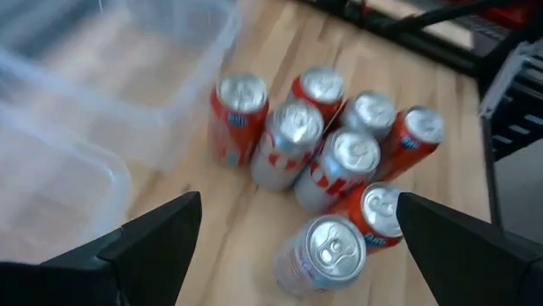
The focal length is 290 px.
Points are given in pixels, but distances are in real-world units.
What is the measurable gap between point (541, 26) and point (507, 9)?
0.085 metres

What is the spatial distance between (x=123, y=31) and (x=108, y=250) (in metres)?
0.506

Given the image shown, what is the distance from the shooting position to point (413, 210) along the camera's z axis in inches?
3.76

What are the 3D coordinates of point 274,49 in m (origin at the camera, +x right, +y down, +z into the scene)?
(0.005, -0.192, 0.530)

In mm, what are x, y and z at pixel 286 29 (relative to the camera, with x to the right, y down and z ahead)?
(30, -244, 566)

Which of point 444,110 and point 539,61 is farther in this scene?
point 539,61

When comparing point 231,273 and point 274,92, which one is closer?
point 231,273

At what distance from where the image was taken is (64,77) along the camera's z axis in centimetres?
40.2

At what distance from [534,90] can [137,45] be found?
0.826 m

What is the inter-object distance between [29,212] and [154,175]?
0.132 metres

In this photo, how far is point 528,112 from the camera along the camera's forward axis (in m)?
0.648

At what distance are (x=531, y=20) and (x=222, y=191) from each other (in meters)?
0.641

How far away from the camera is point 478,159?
0.512m

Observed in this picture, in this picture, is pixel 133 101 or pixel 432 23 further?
pixel 432 23

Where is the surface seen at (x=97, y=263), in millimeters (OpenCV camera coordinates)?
(-35, 22, 57)

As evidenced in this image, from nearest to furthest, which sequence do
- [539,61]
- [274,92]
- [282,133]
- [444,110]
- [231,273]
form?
[282,133], [231,273], [274,92], [444,110], [539,61]

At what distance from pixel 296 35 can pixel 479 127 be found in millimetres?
408

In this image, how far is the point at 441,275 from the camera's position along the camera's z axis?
8.3 centimetres

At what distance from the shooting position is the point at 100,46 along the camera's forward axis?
17.43 inches

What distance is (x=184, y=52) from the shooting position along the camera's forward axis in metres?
0.475

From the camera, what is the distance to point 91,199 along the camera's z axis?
1.089 feet

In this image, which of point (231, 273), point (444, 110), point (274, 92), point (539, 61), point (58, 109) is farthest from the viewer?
point (539, 61)

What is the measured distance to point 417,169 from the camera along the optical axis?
46.5 cm
